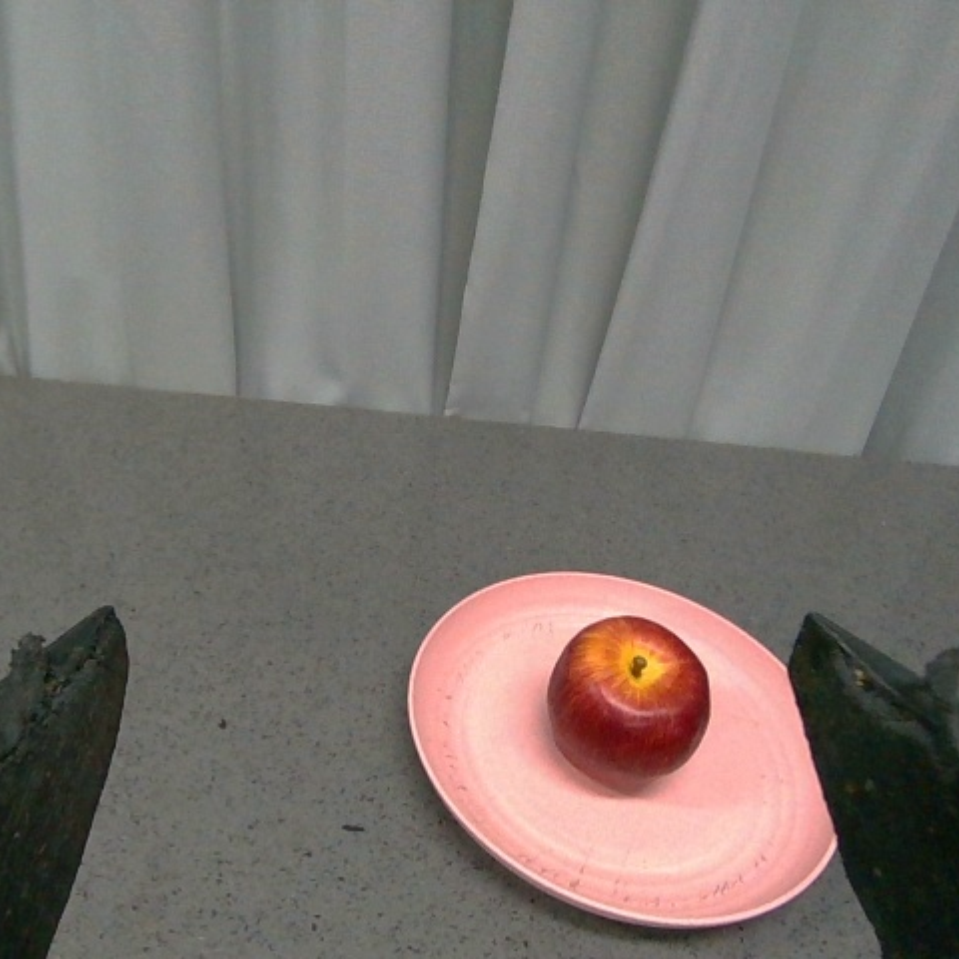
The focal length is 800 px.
Q1. Which side should the gripper move toward to decrease its distance from the apple?
A1. Right

Q2. If I jog the gripper right, will it be heading toward the plate at (728,838)?
A2. Yep

